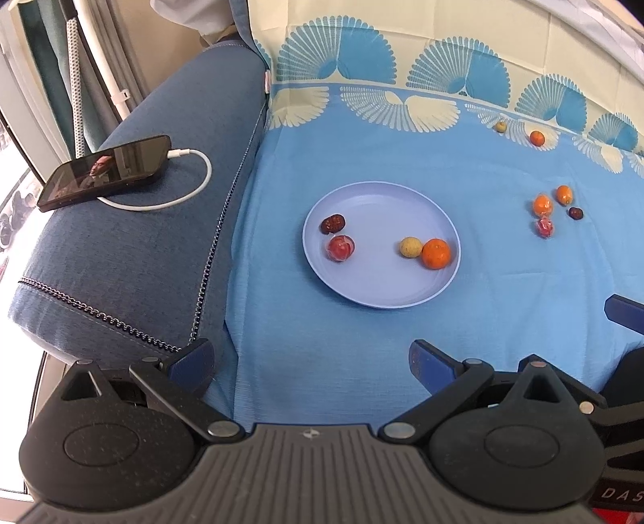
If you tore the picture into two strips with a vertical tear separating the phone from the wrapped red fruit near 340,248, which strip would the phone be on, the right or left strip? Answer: Left
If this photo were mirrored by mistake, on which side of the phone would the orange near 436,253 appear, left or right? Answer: Left
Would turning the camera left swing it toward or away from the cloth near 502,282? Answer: Away from
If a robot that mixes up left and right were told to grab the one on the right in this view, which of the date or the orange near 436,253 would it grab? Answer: The date
